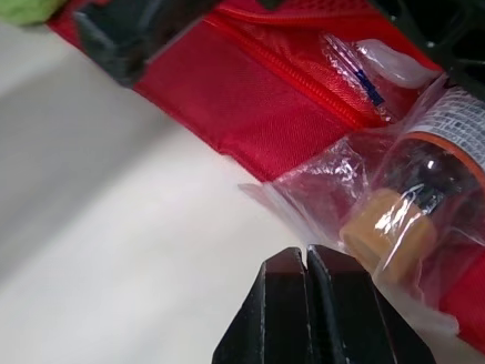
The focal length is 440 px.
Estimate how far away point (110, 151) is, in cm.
16.9
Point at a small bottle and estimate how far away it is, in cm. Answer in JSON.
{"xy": [466, 151], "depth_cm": 10.7}
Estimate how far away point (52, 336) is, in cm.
13.9
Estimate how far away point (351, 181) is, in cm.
13.2
